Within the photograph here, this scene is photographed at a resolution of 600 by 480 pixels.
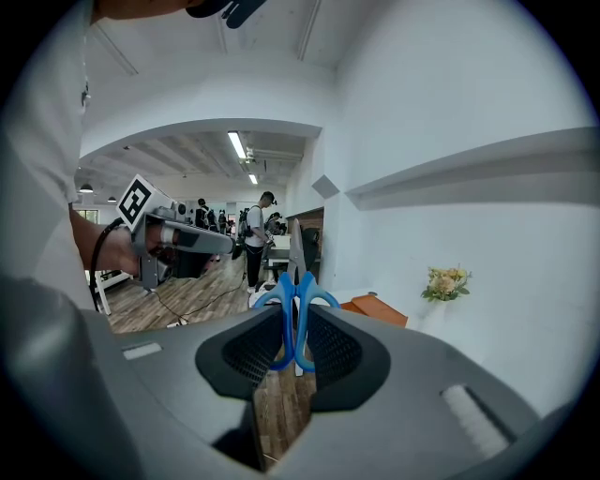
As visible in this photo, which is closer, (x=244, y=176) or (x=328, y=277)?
(x=328, y=277)

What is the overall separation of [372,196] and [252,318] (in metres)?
1.183

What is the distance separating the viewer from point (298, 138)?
9.480 feet

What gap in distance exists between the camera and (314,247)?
139.1cm

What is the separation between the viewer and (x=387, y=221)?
86.7cm

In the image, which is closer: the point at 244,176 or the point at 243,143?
the point at 243,143

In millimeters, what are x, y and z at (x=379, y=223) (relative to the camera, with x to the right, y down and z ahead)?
(589, -102, 955)

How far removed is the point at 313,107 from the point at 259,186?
433.9cm

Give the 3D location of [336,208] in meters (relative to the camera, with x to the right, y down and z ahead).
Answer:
(0.341, -0.266, 1.260)

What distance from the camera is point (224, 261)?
3902 mm

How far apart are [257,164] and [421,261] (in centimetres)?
432.7

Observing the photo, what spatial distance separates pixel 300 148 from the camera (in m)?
3.292

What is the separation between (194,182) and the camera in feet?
14.795

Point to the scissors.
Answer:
(294, 315)

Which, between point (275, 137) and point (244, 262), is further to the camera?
point (244, 262)

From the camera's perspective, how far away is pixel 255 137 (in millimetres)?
2842

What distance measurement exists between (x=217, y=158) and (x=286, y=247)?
442.1cm

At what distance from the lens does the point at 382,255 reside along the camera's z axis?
2.996ft
